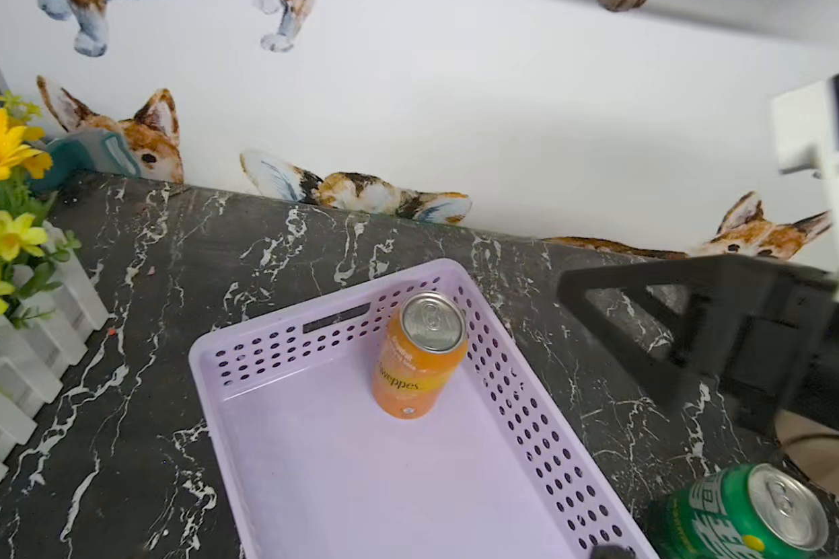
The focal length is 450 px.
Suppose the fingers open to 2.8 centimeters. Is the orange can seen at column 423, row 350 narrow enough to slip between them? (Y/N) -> N
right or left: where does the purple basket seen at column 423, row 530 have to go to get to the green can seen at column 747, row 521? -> right
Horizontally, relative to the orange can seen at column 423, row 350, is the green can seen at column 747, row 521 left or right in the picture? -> right
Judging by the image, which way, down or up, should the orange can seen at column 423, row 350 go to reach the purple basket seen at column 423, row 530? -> down
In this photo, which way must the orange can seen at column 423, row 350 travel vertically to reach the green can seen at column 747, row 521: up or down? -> down
